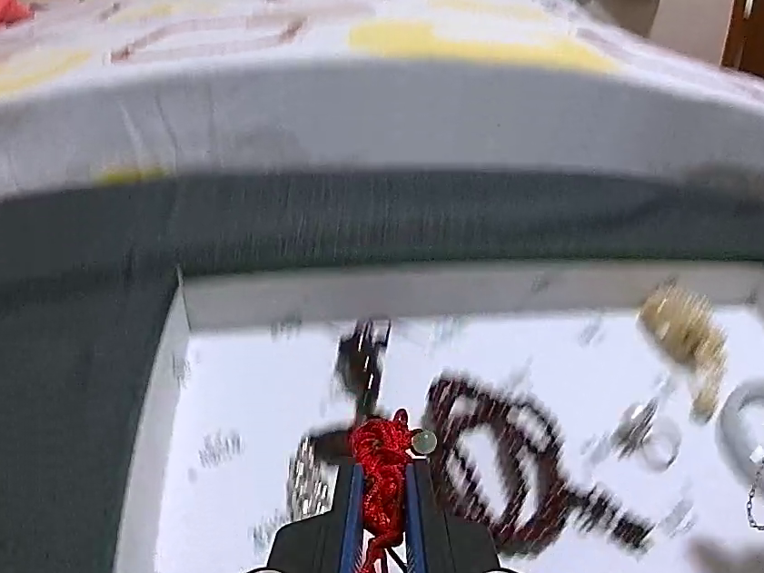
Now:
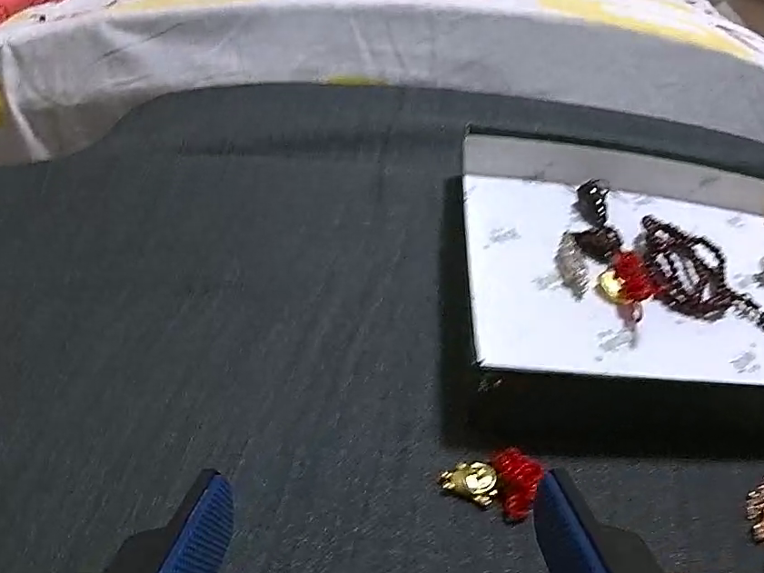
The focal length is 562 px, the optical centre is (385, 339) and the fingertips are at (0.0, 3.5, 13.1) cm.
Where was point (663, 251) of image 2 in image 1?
[461, 443]
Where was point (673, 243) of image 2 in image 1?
[482, 417]
